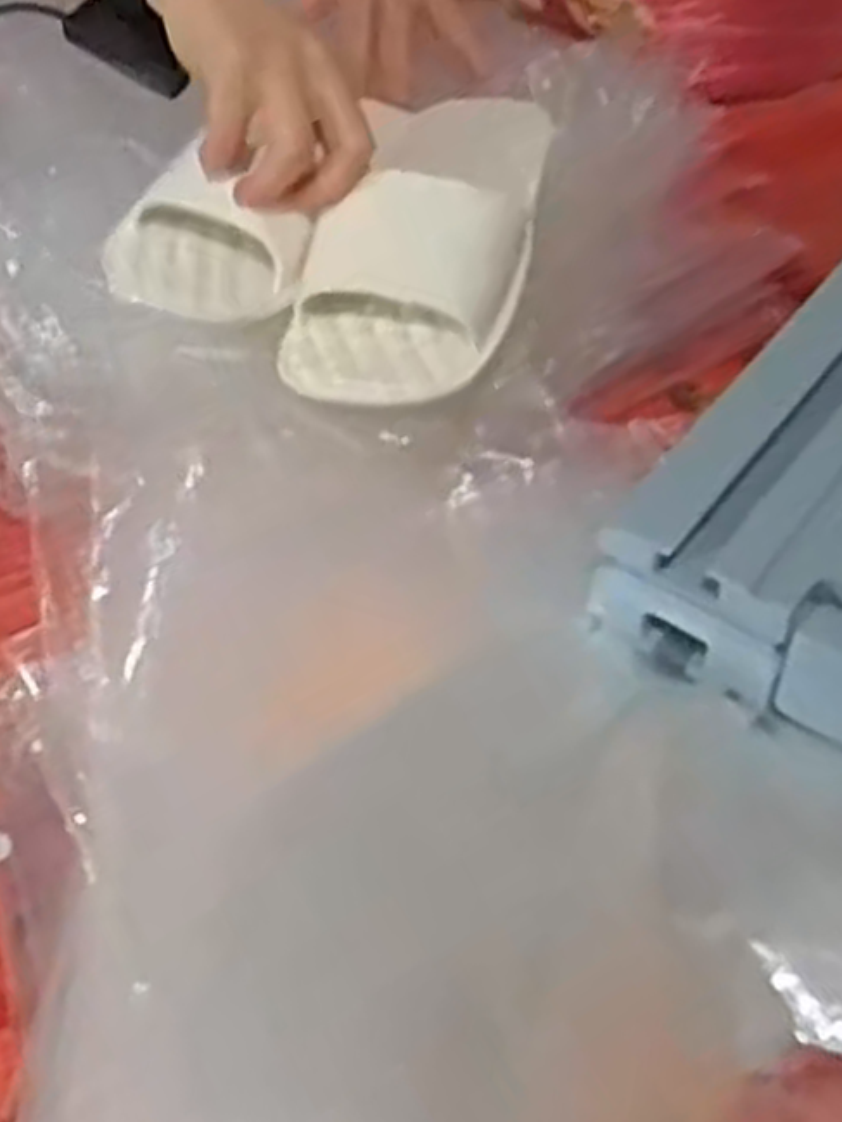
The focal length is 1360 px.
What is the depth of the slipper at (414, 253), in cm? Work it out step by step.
Edges: (467, 98), (373, 409)
Actual size across the line of sight ~ 16.5 cm
Size in the image = sqrt((467 - 373)**2 + (409 - 98)**2) = 325 px
Depth = focal length * actual size / size in the image = 1360 * 16.5 / 325 = 69.0 cm
